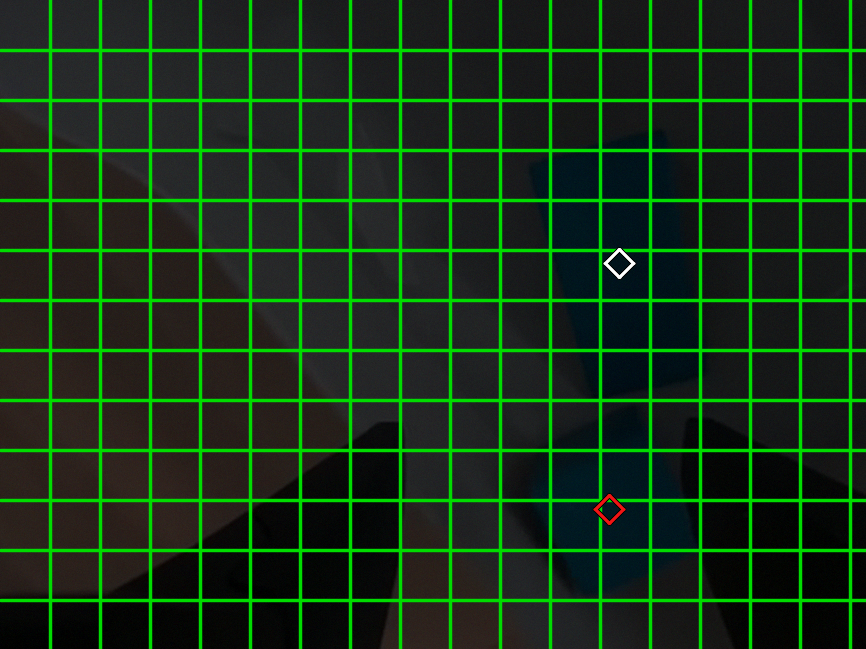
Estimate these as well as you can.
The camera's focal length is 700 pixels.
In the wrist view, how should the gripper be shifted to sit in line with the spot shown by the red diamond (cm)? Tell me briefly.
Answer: Just 1.7 cm right and 3.6 cm down.
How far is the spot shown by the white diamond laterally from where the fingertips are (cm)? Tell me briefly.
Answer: About 2.0 cm right.
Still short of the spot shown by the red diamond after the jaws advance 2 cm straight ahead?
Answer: yes
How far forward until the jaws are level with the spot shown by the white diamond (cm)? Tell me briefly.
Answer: Approximately 5.8 cm.
